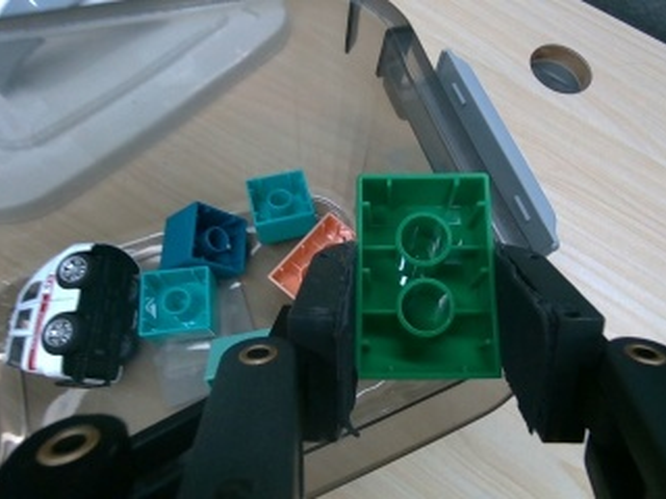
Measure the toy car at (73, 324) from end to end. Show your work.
Real size: about 6.0 cm
Endpoints: (56, 381), (99, 244)
Size in the image = sqrt((99 - 56)^2 + (381 - 244)^2) = 144 px
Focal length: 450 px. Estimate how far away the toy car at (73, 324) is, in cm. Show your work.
Depth = focal length * real size / size in the image = 450 * 6.0 / 144 = 18.8 cm
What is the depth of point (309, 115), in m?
0.296
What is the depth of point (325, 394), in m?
0.073
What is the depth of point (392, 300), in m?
0.095
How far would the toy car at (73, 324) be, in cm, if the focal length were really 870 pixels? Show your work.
Depth = focal length * real size / size in the image = 870 * 6.0 / 144 = 36.2 cm
